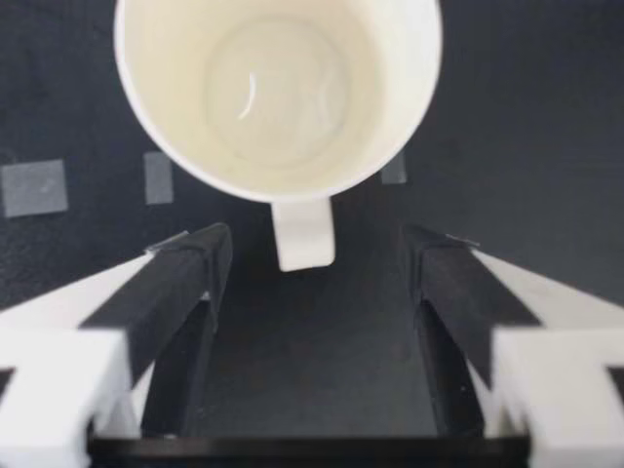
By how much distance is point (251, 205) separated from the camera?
0.241 meters

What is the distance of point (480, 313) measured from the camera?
7.4 centimetres

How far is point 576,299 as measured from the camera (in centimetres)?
7.7

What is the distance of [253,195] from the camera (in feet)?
0.503

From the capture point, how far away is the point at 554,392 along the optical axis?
0.060m

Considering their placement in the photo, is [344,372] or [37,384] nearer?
[37,384]

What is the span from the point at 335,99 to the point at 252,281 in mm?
77

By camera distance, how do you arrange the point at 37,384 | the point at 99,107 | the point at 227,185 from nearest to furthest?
the point at 37,384
the point at 227,185
the point at 99,107

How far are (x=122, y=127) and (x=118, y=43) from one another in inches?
3.60

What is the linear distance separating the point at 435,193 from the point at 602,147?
0.232 ft

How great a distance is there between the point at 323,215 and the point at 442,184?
9.3 cm

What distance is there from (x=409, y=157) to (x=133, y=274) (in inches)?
6.79

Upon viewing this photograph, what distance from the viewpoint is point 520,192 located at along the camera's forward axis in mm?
249

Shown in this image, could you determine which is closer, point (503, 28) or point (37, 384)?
point (37, 384)

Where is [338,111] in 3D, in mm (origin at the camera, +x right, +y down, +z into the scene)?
(11, -50, 238)

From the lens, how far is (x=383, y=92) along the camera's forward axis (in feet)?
0.650

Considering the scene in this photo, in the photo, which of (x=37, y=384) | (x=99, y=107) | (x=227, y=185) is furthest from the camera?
(x=99, y=107)

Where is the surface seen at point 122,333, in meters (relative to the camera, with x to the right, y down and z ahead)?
(-0.021, 0.010, 0.069)

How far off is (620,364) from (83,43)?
0.221m

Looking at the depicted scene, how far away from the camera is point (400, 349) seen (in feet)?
0.821

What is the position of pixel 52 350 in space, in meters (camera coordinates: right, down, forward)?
(-0.027, 0.012, 0.066)

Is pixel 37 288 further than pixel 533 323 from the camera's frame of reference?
Yes

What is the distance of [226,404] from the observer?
9.71 inches
